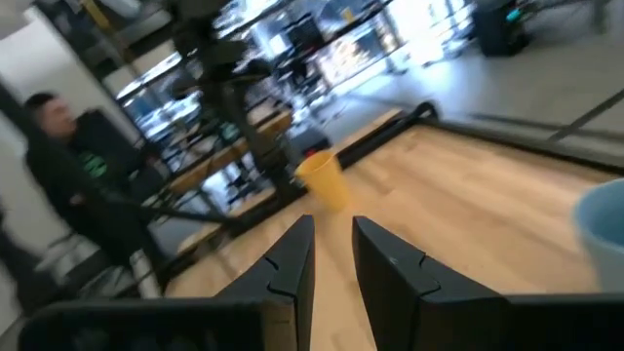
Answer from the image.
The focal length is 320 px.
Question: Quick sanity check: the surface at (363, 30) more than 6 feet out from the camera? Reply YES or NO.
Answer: YES.

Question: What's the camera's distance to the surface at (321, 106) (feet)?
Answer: 15.1 feet.

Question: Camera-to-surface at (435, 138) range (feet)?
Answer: 2.3 feet.

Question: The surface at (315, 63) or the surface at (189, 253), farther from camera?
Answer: The surface at (315, 63).

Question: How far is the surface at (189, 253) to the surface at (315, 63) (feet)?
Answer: 13.2 feet.

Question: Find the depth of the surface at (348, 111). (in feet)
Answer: 13.4 feet.

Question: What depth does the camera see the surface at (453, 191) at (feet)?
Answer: 1.7 feet.

